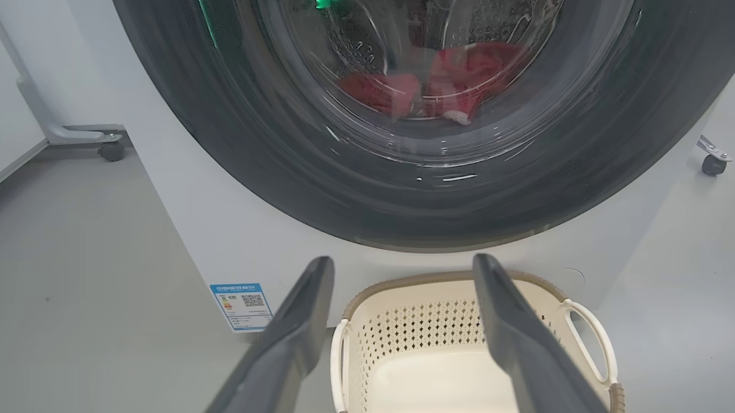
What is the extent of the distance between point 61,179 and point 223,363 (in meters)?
0.732

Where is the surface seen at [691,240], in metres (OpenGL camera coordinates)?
(0.648, -0.069, -0.659)

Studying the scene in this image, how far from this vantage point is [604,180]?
304 millimetres

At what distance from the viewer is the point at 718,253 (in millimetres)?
631

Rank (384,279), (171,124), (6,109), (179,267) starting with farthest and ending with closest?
(6,109) > (179,267) > (384,279) > (171,124)

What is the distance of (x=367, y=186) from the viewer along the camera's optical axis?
1.074 feet

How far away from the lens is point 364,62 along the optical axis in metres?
0.375

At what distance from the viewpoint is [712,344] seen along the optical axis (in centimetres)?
48.1

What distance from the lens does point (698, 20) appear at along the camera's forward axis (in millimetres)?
233

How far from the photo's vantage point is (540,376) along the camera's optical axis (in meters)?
0.062

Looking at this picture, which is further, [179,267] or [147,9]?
[179,267]

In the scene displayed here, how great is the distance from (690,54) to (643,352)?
0.429 metres

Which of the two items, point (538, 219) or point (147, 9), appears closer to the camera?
point (147, 9)

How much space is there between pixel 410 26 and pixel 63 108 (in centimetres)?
100.7

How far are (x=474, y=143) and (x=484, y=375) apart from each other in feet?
1.012

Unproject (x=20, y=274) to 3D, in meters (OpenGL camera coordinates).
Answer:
(-0.614, -0.120, -0.655)

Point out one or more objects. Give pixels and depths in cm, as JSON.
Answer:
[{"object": "red clothes", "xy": [455, 81], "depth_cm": 37.6}]

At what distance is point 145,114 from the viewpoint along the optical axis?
311 mm
